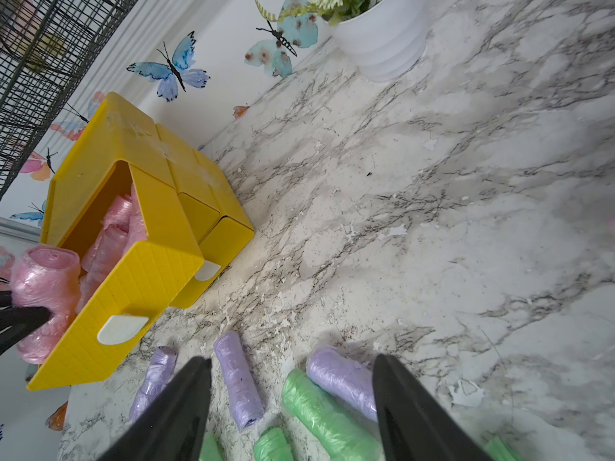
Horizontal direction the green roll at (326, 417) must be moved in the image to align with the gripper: left.
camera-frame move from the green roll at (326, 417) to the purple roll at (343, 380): 17mm to the right, 34mm up and 1mm forward
